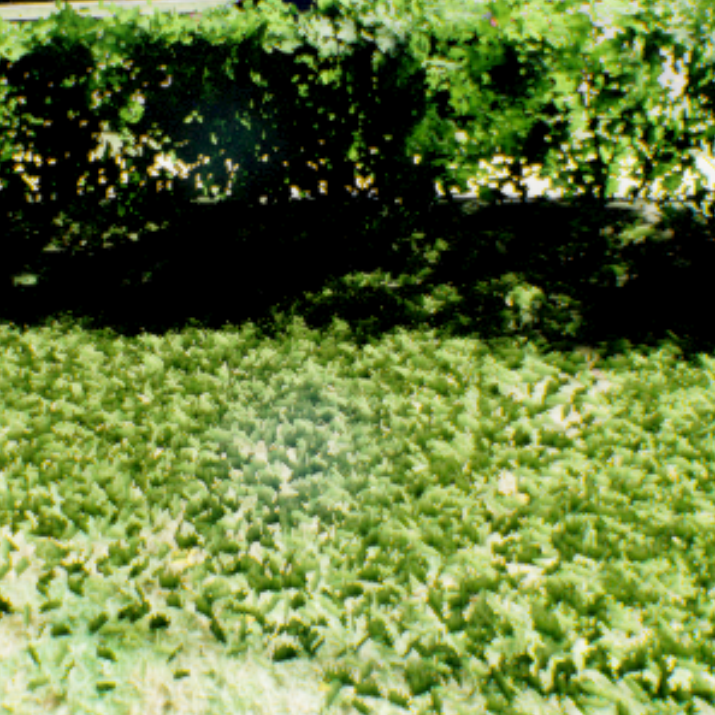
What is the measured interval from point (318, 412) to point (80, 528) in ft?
4.44

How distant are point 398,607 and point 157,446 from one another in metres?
1.52

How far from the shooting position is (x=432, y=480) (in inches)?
148

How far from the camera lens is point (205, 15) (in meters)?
5.28

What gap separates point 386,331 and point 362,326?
16 cm

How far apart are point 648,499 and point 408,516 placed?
1.07m

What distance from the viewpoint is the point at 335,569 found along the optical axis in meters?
3.41

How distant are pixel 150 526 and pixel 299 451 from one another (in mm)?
829

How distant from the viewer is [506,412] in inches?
167

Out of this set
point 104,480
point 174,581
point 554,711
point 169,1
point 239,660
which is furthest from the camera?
point 169,1

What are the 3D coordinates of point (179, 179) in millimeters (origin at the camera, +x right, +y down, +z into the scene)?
(-1440, -1430, 5908)

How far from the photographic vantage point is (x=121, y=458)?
12.8ft

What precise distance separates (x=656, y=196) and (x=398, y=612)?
470cm

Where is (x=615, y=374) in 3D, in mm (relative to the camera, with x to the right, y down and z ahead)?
(1404, 67, 4589)

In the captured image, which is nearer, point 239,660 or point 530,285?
point 239,660

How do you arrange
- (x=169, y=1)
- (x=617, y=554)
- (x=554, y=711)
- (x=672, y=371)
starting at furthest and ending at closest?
1. (x=169, y=1)
2. (x=672, y=371)
3. (x=617, y=554)
4. (x=554, y=711)

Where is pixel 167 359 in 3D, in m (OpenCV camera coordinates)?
(-1.19, 0.01, 4.66)

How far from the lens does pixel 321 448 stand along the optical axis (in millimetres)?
3996

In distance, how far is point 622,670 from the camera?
305 centimetres

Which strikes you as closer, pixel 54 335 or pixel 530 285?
pixel 54 335

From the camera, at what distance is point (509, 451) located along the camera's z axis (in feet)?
13.1

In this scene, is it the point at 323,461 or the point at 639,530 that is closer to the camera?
the point at 639,530

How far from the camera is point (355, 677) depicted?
2988 mm
